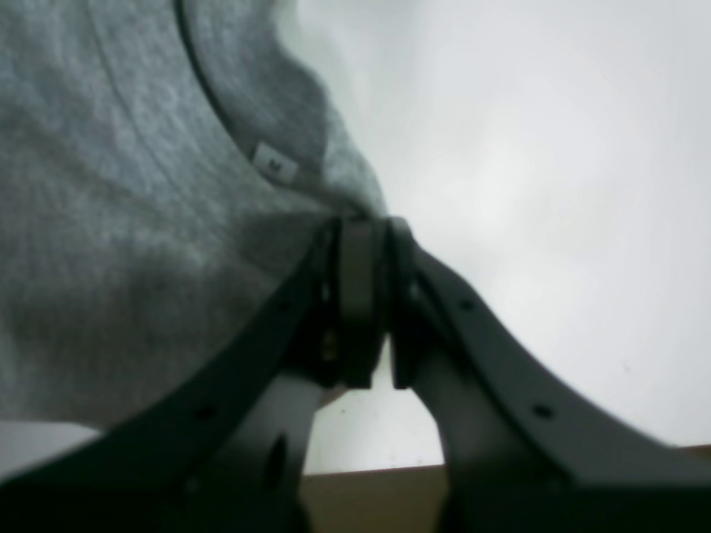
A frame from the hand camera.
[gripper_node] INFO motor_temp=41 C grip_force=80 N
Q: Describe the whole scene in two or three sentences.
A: A grey piece of cloth lies on a white surface, filling the left side of the view. Dark gripper fingers reach up from the bottom and meet at the edge of the cloth. The right side of the surface is mostly bare, and a brown area shows beyond its lower edge.
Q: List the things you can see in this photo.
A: A piece of grey fabric with a small light tag, dark gripper fingers, a white surface and a brown strip along the bottom edge.
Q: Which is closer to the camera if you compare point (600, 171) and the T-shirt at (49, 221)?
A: T-shirt at (49, 221)
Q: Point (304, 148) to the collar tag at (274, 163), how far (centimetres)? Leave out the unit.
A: 1.1
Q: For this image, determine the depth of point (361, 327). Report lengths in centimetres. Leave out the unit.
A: 9.1
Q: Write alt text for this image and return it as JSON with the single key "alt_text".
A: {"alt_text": "Dark gripper fingers at a fold of grey cloth on a white surface."}
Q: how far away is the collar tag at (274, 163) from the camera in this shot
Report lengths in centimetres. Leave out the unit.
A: 12.4
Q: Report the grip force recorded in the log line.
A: The recorded grip force is 80 N.
